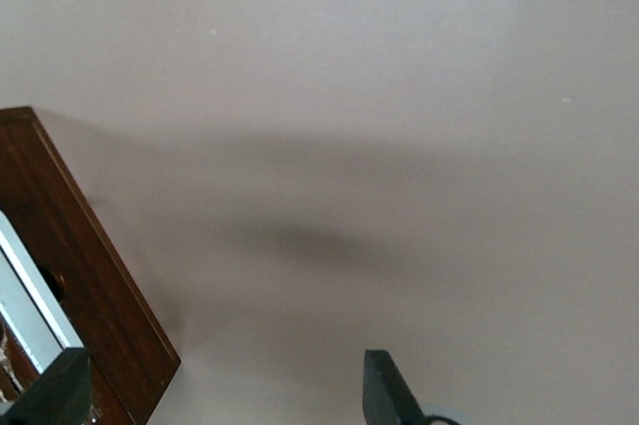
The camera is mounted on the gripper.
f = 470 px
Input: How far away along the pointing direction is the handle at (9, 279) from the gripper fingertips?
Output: 22.7 cm.
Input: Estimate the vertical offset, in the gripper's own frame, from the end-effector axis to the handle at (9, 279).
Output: 6.7 cm down.
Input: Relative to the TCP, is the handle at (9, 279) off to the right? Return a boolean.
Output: False
